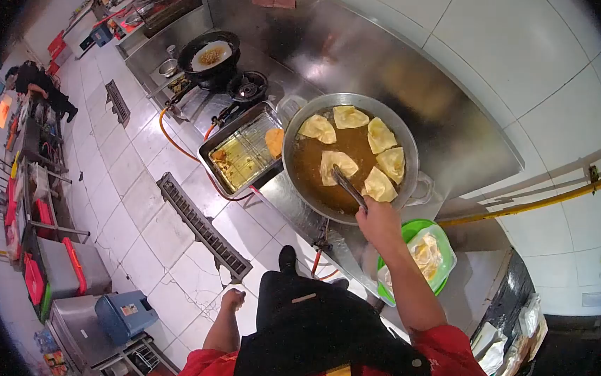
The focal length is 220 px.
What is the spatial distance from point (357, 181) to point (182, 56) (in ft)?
3.694

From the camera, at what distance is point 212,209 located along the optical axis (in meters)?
1.526

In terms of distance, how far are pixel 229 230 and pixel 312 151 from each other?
1.073 meters

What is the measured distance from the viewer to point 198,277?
1390 mm

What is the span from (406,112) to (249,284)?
143.6cm

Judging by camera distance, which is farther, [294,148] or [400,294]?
[294,148]

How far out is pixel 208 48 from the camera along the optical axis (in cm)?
89.8

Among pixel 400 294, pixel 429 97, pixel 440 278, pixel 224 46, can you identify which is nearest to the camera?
pixel 400 294

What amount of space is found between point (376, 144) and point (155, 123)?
206.6 cm

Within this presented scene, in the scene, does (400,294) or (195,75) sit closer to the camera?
(400,294)

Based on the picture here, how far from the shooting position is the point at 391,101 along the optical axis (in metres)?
0.929

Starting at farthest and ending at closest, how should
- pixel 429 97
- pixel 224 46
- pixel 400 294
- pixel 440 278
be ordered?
pixel 224 46
pixel 429 97
pixel 440 278
pixel 400 294

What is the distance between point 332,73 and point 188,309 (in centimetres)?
191.1

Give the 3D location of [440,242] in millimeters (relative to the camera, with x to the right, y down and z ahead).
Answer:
(449, 175, 577)

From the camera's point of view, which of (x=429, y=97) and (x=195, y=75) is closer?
(x=429, y=97)

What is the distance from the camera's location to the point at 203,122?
3.108 feet

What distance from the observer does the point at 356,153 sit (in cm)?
70.5

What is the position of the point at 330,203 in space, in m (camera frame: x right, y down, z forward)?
(0.091, 0.047, 0.665)

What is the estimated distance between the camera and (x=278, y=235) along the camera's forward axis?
1470 millimetres

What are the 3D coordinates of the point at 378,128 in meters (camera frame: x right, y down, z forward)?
(0.286, -0.219, 0.740)

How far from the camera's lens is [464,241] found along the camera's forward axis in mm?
1243

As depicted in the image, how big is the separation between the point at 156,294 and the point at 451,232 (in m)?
2.338

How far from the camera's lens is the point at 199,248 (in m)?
1.473
